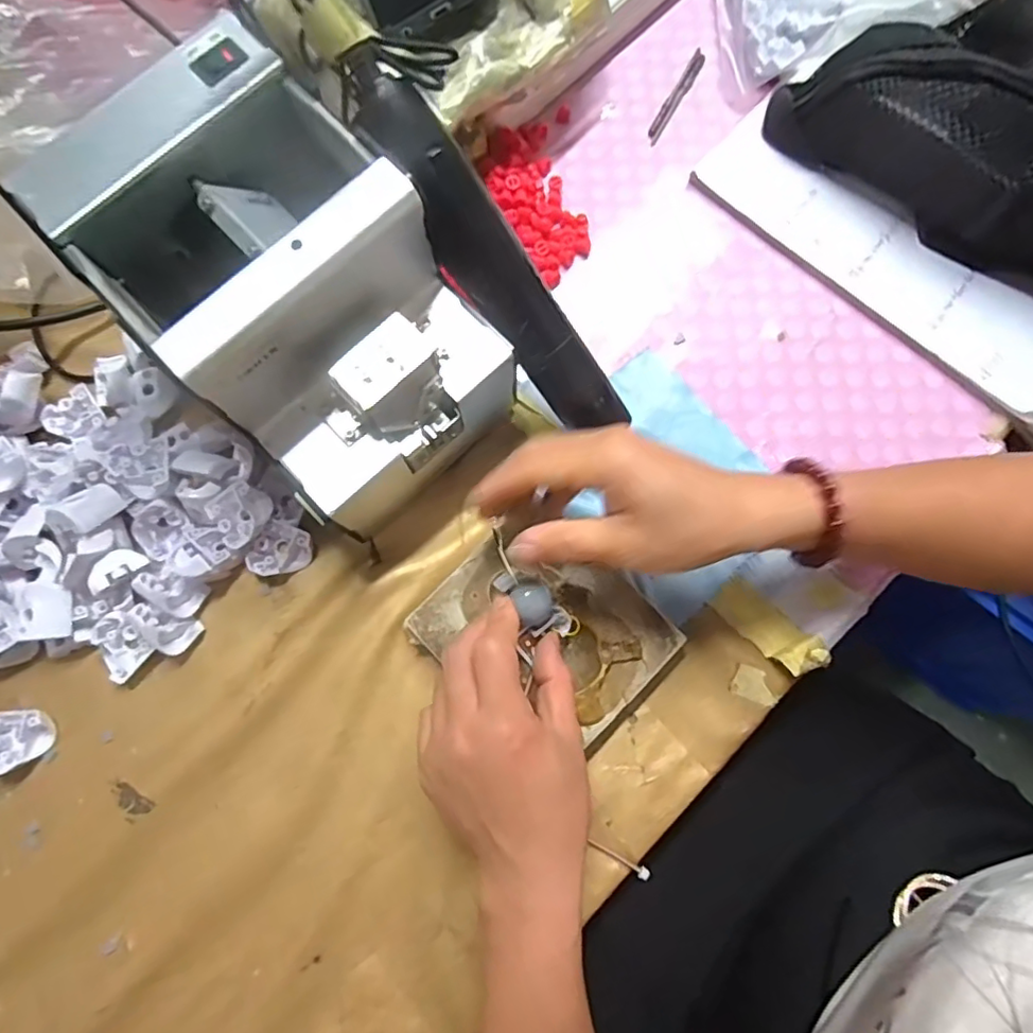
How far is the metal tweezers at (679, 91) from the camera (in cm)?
42.4
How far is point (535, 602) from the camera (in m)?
0.304
